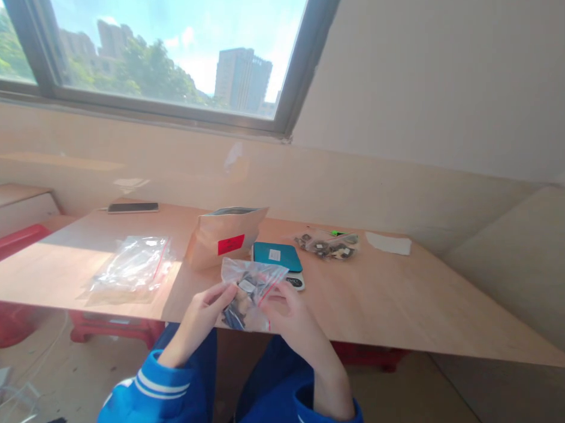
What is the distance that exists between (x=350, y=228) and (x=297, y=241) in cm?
30.9

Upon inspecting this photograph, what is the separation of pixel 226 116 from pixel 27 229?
879 mm

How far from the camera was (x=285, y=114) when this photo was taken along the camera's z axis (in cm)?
58.5

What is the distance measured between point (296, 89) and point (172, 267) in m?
0.713

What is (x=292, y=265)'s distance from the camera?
0.511m

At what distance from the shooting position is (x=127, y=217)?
1.837 feet

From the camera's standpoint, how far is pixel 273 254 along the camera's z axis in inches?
21.30

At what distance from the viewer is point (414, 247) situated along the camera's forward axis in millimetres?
823

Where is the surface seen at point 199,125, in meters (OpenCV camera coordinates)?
(-0.259, -0.357, 0.559)

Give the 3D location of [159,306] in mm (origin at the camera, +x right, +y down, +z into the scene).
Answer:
(-241, 250, 335)

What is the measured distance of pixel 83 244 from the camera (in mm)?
421

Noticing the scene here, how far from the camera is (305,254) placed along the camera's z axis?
2.002ft

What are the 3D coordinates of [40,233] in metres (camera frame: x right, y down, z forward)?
(-0.870, 0.105, 0.533)

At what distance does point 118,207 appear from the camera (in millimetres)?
575

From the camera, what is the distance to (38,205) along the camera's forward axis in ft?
1.817

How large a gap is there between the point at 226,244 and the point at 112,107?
65.3 centimetres
